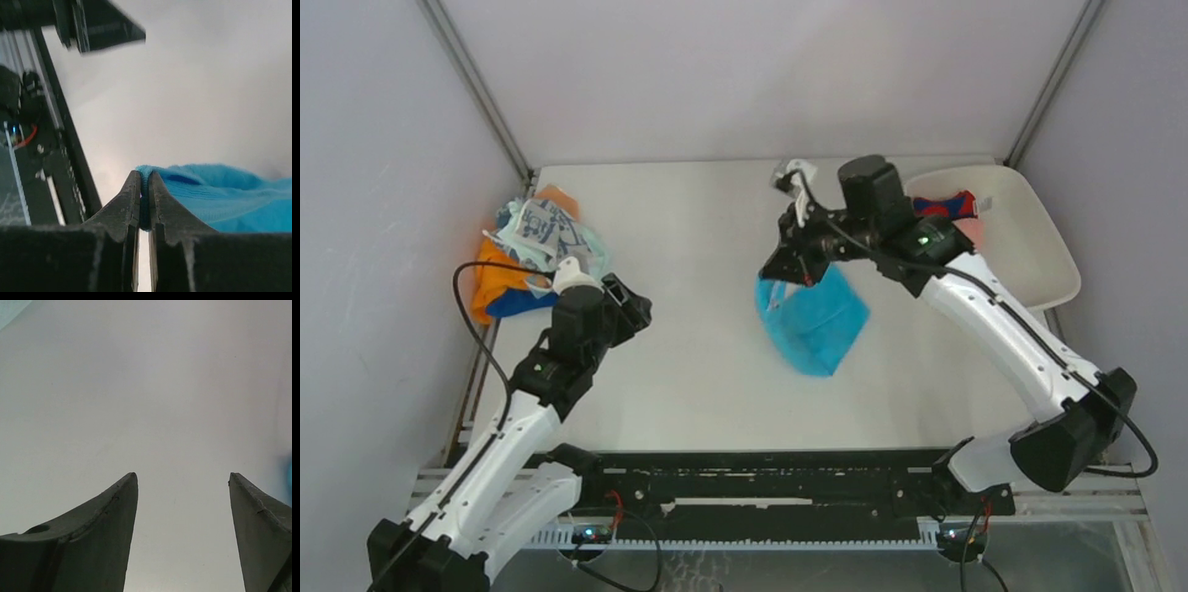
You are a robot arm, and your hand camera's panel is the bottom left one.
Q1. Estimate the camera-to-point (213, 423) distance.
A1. Approximately 34.3 cm.

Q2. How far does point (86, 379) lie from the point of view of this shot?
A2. Estimated at 29.3 cm.

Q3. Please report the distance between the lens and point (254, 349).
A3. That's 38.5 cm.

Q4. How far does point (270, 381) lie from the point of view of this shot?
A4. 39.0 cm or so.

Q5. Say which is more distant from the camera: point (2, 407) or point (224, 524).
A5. The more distant is point (224, 524).

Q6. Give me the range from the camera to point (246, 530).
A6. Point (246, 530) sits about 10.1 cm away.

